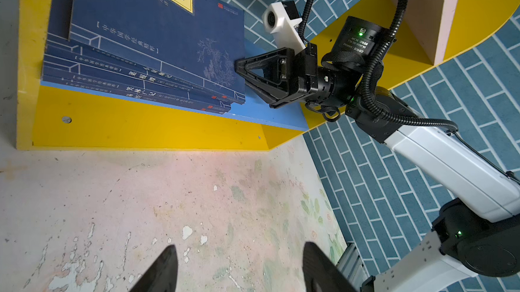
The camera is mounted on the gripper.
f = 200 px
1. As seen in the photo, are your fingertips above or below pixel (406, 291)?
The fingertips appear above pixel (406, 291) in the photo.
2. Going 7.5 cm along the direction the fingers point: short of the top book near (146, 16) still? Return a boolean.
true
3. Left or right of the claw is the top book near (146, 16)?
The answer is left.
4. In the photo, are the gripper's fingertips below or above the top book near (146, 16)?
In the photo, the gripper's fingertips are below the top book near (146, 16).
